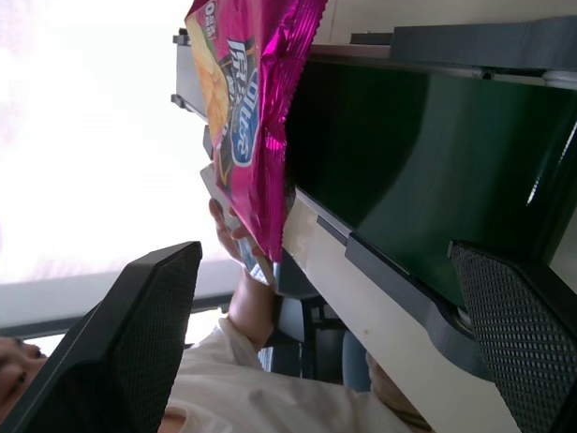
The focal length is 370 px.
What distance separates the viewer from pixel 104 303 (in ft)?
0.22

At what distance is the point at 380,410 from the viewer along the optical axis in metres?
0.57

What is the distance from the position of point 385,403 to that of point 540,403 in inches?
23.81

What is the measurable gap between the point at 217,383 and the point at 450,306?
494mm

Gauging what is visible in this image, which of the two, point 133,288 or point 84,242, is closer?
point 133,288

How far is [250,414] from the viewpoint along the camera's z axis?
0.48 metres

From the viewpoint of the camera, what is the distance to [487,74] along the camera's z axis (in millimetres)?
111

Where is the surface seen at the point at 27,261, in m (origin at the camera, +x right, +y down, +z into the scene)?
(-0.682, 0.119, 0.954)

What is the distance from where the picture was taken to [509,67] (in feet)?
0.33

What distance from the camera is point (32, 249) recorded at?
0.95 meters

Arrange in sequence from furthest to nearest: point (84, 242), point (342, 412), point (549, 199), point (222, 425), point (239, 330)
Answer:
1. point (84, 242)
2. point (239, 330)
3. point (342, 412)
4. point (222, 425)
5. point (549, 199)

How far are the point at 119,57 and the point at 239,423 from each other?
2.572 feet

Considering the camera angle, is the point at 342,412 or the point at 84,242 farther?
the point at 84,242

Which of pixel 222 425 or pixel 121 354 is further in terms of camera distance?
pixel 222 425

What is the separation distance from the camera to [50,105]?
829 mm

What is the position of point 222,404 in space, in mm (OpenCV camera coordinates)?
(-90, 255, 495)

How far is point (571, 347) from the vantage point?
58 mm

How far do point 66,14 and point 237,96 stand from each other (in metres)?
0.82

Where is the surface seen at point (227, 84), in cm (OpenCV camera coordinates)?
(-3.4, -7.2, 20.1)

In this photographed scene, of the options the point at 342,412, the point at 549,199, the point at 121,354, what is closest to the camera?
the point at 121,354

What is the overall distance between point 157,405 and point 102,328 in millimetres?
22

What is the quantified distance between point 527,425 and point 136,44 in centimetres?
94.5

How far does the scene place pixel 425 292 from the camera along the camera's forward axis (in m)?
0.14
